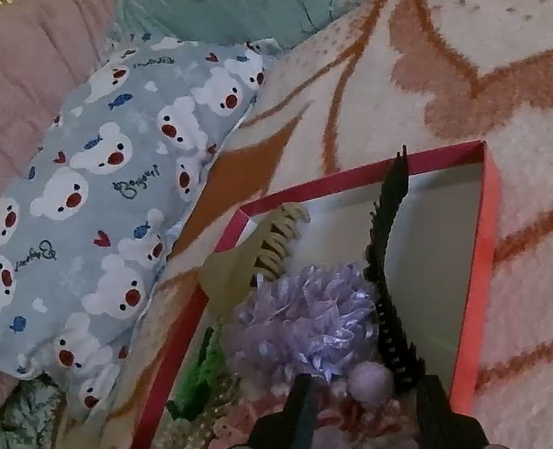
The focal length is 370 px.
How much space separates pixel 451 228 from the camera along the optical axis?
6.73 inches

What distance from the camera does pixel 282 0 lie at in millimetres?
420

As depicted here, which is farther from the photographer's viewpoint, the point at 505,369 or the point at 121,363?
the point at 121,363

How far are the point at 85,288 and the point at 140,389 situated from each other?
12.1cm

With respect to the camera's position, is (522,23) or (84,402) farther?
(84,402)

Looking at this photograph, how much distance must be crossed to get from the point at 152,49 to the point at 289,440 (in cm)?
52.6

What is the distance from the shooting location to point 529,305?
122 millimetres

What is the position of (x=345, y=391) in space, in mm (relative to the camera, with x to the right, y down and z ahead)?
(24, 61, 124)

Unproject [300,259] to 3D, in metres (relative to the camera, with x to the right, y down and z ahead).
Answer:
(0.015, 0.022, 0.238)

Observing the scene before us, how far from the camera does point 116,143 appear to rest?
1.290 ft

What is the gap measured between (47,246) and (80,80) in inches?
11.94

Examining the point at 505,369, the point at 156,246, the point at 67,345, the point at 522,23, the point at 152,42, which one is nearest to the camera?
the point at 505,369

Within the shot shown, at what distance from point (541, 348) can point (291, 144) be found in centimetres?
29.1

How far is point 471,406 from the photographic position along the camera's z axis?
0.373 feet

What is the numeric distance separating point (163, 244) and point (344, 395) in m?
0.335

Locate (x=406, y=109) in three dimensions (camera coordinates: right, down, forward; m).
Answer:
(0.094, -0.091, 0.262)

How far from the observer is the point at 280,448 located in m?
0.079

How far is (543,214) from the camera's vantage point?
140mm

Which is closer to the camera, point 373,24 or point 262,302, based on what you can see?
point 262,302

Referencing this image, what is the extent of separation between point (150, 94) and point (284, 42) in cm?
19.1

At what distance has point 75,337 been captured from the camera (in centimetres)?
33.9

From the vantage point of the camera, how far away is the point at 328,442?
96 mm

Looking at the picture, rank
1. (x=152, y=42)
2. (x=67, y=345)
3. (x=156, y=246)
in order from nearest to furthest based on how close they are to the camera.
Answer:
(x=67, y=345), (x=156, y=246), (x=152, y=42)
